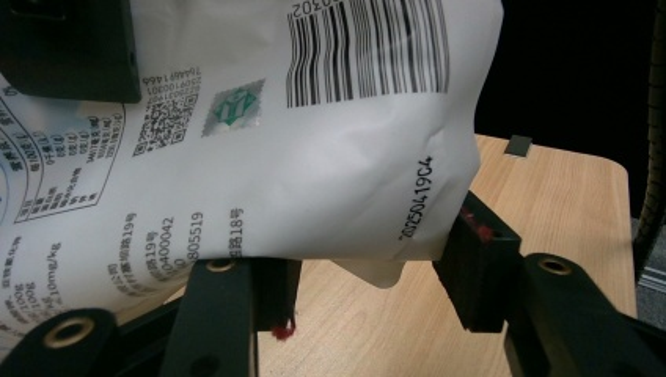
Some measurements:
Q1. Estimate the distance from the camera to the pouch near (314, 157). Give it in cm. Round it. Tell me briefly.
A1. 6cm or so.

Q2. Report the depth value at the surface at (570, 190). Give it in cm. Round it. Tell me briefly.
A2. Close to 29cm.

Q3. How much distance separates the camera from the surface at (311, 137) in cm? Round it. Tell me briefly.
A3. Looks like 6cm.

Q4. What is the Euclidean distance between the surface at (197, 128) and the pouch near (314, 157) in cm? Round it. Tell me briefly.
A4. Close to 3cm.

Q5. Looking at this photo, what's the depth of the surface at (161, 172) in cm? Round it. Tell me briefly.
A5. Roughly 8cm.

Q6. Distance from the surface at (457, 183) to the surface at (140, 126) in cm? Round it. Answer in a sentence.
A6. They're about 7cm apart.

